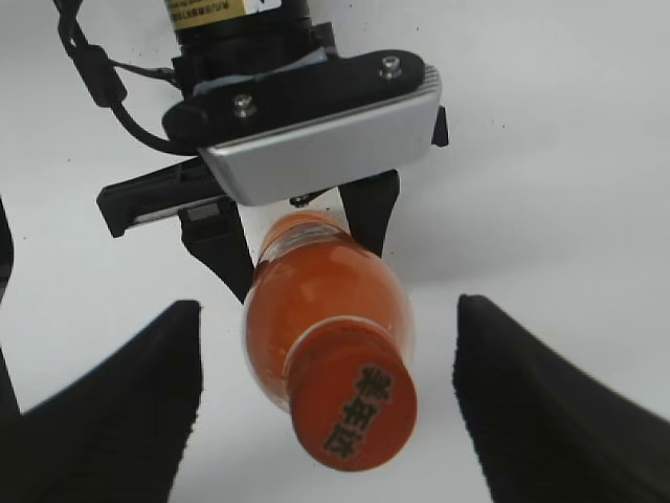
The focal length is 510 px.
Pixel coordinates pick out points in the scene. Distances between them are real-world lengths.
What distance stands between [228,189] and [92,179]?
0.21m

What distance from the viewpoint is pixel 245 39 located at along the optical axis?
0.19m

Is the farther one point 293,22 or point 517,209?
point 517,209

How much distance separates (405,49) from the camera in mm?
352

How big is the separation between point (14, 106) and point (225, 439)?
254 mm

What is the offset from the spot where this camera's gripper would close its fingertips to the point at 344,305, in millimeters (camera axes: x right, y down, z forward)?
(3, -4, 26)

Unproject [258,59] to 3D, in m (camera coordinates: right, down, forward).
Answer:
(-0.029, -0.063, 0.189)

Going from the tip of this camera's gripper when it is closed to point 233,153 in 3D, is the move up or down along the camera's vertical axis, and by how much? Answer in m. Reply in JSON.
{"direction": "up", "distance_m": 0.047}

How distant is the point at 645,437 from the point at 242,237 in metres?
0.20

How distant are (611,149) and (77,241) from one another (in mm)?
371

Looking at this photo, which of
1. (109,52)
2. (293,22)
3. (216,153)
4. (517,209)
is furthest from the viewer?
(517,209)

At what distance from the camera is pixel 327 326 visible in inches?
5.22

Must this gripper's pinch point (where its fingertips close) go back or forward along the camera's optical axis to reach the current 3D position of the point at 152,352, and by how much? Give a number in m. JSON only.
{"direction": "back", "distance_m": 0.029}

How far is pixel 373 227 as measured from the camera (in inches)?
9.87

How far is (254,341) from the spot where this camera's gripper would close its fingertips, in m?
0.04

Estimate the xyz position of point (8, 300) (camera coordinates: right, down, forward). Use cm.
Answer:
(-20.9, 4.3, 33.0)

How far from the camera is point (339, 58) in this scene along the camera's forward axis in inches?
6.53

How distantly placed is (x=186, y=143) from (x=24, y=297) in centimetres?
25.2

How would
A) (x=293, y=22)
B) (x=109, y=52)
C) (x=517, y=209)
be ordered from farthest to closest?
(x=517, y=209)
(x=109, y=52)
(x=293, y=22)

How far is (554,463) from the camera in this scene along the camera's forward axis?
7.4cm

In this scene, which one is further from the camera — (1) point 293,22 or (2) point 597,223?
(2) point 597,223

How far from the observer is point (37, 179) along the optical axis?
1.071 ft

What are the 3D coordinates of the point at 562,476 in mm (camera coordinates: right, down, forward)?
(31, 34, 71)

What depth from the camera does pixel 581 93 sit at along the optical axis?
0.37m

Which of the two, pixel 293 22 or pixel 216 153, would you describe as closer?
pixel 216 153

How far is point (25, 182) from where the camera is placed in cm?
32.6

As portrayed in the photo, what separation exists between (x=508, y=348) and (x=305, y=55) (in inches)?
5.32
